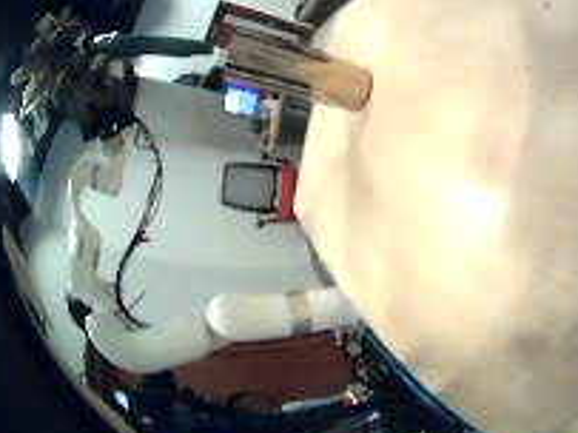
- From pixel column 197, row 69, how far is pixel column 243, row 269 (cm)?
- 320.6 cm
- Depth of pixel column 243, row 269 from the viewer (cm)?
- 208.9 cm
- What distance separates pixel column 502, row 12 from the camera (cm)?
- 7.5 cm
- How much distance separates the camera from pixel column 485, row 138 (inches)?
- 5.7 in
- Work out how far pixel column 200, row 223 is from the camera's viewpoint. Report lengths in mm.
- 2111 mm
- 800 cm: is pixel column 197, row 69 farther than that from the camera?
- No
